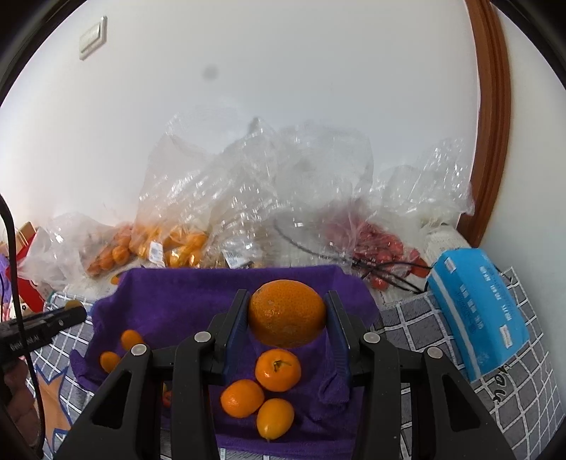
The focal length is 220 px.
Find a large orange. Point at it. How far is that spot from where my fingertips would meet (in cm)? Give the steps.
Where the fingertips would meet: at (288, 301), depth: about 12.9 cm
Large orange: at (286, 312), depth: about 9.8 cm
Ahead = object depth - fingertip depth = 9.8 - 12.9 = -3.1 cm
Right of the fingertips: about -0.2 cm
Down from the fingertips: about -0.3 cm
Distance = sqrt(ahead^2 + right^2 + down^2) = sqrt((-3.1)^2 + (-0.2)^2 + (-0.3)^2) = 3.1 cm
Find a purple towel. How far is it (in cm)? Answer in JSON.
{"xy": [168, 305], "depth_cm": 27.0}
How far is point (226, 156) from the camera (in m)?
0.31
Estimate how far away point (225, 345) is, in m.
0.07
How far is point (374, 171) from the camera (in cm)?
34.4
